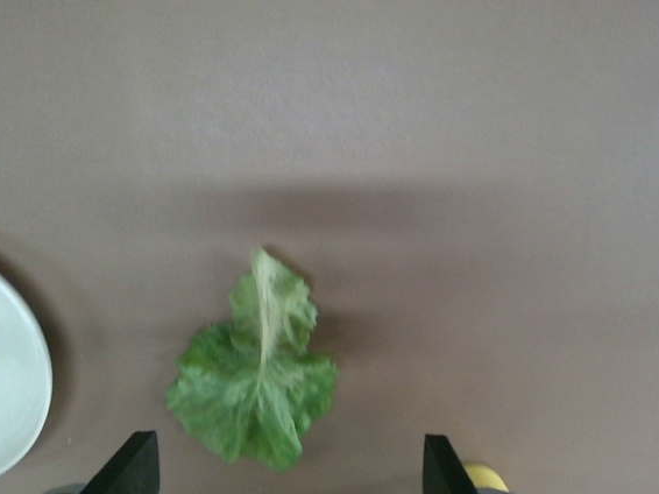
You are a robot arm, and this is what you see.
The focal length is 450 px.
> Is the crinkly green lettuce leaf at (x=250, y=389)'s width bigger than 3 inches?
yes
> How far into the scene is the crinkly green lettuce leaf at (x=250, y=389), counting from the camera? Answer in inches.
12.8
